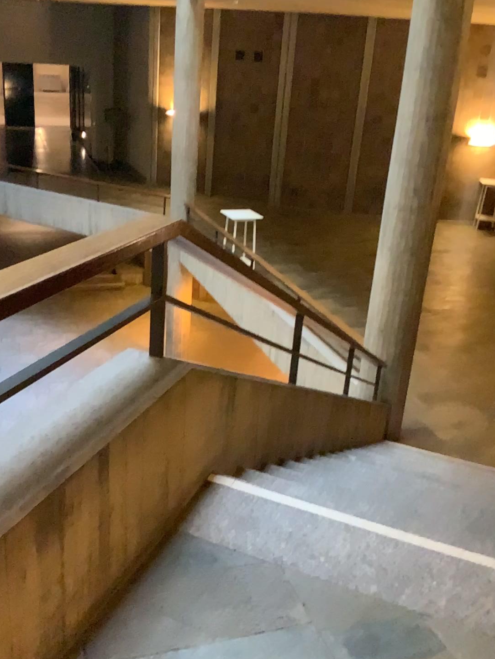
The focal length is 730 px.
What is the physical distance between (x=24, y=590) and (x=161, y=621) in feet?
1.56

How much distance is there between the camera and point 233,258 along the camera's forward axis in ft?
8.66

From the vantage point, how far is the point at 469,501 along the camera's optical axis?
3.32 m

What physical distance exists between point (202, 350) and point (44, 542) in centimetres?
115

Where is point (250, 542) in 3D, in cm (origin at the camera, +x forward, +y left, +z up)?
(225, -1, -66)

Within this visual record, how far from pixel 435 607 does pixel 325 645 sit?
37cm

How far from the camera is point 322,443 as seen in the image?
386 centimetres

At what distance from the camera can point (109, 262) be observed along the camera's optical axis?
1.79 meters

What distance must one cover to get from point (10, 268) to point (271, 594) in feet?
3.84

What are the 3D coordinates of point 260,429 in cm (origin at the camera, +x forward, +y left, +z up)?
(316, -6, -43)

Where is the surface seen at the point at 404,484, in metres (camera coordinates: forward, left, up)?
(3.36, -0.72, -0.71)

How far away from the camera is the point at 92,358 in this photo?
223cm

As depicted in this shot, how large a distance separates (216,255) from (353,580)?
119cm

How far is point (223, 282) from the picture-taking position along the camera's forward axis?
289cm

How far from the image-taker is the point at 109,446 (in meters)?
1.80

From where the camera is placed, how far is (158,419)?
6.81 ft

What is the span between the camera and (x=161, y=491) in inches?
86.8
